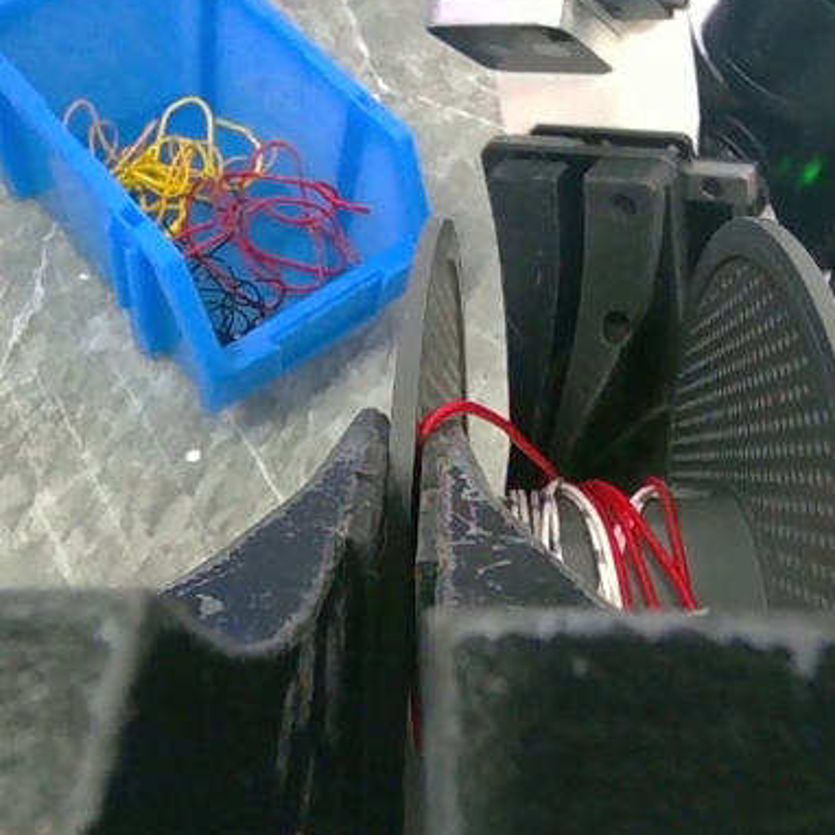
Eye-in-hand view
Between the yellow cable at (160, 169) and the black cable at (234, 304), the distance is 10.2cm.
